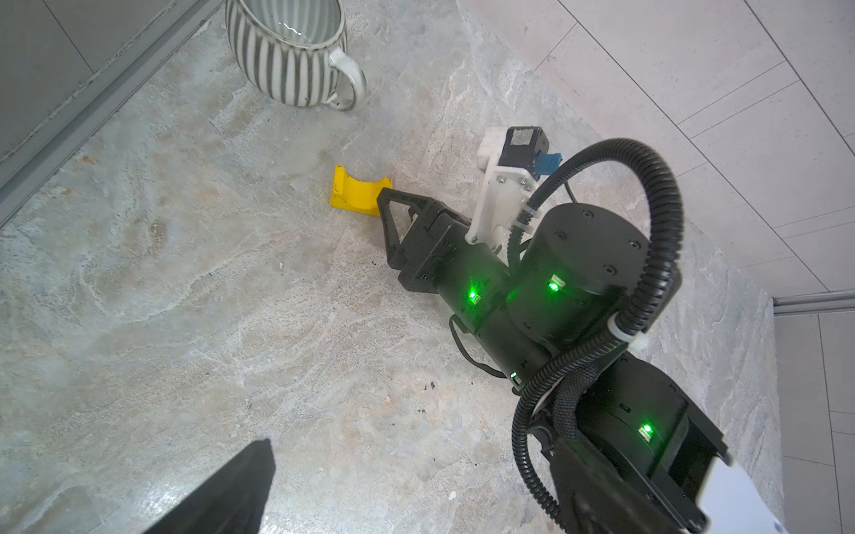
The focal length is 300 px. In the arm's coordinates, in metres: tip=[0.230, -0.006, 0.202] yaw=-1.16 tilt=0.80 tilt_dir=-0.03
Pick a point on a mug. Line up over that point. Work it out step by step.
Mug: pixel (310, 52)
Spot straight below the gripper: (320, 397)
Error right in the picture ≈ -0.038 m
Error up in the picture ≈ 0.262 m
Picture right, in the arm's axes = (cos(yaw), sin(yaw)) = (cos(-1.16), sin(-1.16)) = (0.399, -0.917)
Picture up, in the arm's axes = (-sin(yaw), cos(yaw)) = (0.917, 0.399)
Move = error right · picture right + error up · picture up = -0.038 · (0.399, -0.917) + 0.262 · (0.917, 0.399) = (0.225, 0.139) m
New position = tip + move = (0.230, -0.006) + (0.225, 0.139) = (0.455, 0.133) m
Length of the move = √(0.225² + 0.139²) = 0.264 m
Already lined up (within 0.02 m)? 0.264 ≥ 0.02, so no
